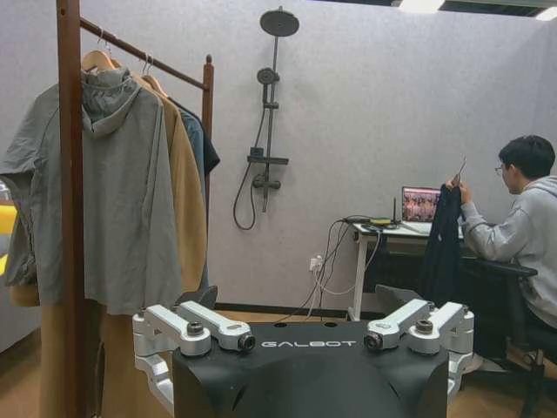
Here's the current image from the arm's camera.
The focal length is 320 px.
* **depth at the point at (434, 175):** 227 cm
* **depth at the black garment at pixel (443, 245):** 139 cm
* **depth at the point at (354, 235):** 208 cm
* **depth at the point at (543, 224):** 130 cm
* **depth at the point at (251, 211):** 227 cm
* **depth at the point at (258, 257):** 231 cm
